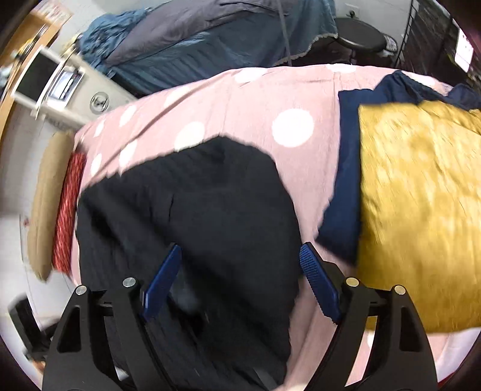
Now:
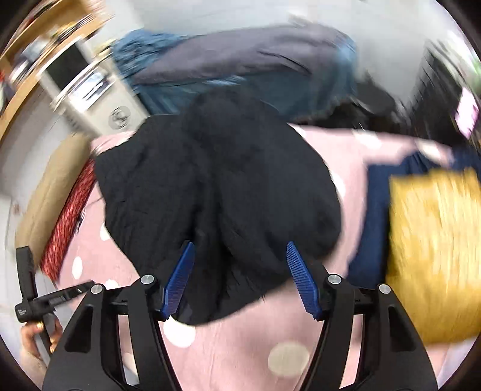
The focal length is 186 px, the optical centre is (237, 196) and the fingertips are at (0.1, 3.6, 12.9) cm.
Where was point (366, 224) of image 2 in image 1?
[337, 168]
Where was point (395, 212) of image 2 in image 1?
[365, 149]
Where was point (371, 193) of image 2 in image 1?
[343, 129]
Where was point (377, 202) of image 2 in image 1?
[350, 140]
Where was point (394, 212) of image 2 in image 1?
[365, 149]
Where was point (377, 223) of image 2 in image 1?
[350, 167]
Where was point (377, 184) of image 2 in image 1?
[349, 116]
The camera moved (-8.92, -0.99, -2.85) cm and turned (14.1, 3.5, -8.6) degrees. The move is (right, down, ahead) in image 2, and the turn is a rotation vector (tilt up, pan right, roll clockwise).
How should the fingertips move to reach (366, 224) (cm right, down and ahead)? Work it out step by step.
Match in image 1: (337, 168)
Lens distortion: too large to triangulate
Estimated depth ≈ 22.8 cm
Right of the camera ≈ 19.4 cm
Down from the camera ≈ 4.2 cm
Offset = (right, down, depth) − fingertips = (19.4, 4.2, 22.8) − (0.1, 3.6, 12.9) = (19.3, 0.6, 9.9) cm
If I closed now, would that point be between the fingertips? no
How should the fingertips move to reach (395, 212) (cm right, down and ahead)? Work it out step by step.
Match in image 1: (365, 149)
Lens distortion: too large to triangulate
Estimated depth ≈ 15.8 cm
Right of the camera ≈ 18.4 cm
Down from the camera ≈ 1.9 cm
Offset = (right, down, depth) − fingertips = (18.4, 1.9, 15.8) − (0.1, 3.6, 12.9) = (18.3, -1.7, 2.9) cm
If I closed now, would that point be between the fingertips? no
